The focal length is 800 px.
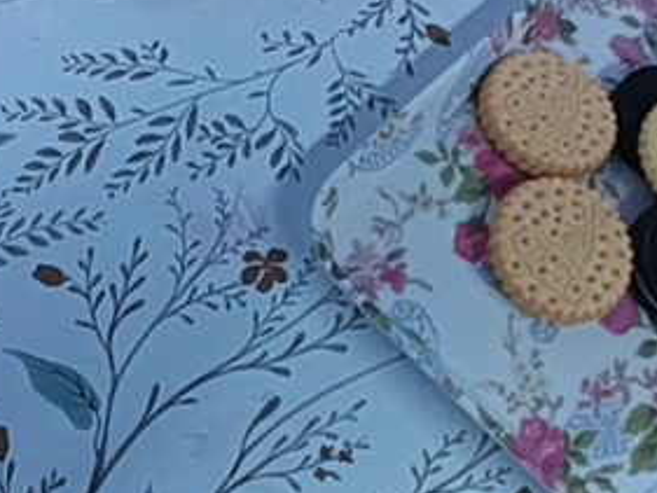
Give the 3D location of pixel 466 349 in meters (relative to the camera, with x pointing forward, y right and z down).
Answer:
(0.234, 0.041, 0.031)

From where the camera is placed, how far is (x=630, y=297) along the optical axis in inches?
9.77

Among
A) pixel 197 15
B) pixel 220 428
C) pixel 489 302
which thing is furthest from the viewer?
pixel 197 15

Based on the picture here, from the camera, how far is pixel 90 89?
0.806ft

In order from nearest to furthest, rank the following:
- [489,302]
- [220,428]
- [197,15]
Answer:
1. [220,428]
2. [489,302]
3. [197,15]

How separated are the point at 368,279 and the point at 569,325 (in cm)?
6.4

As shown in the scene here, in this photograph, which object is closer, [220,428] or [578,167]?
[220,428]

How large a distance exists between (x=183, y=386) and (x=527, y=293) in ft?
0.34

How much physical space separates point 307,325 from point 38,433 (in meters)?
0.08

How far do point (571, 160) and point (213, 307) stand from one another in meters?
0.12

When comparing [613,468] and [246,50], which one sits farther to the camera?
[246,50]

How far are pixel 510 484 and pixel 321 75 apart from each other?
0.14 meters

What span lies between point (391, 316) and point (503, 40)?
10.6cm

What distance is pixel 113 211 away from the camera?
0.23 meters

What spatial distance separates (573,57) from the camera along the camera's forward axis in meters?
0.28

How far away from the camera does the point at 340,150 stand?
0.25 metres

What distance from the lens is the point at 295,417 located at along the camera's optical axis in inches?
8.75

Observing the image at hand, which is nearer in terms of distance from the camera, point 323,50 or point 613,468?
point 613,468

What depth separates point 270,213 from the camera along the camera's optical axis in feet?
0.79

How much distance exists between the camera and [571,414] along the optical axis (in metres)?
0.23

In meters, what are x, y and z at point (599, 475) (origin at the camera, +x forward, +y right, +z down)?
(0.228, 0.083, 0.070)

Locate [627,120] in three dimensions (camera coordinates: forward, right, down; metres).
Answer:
(0.262, 0.104, -0.045)

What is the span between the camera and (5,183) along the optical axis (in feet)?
0.76
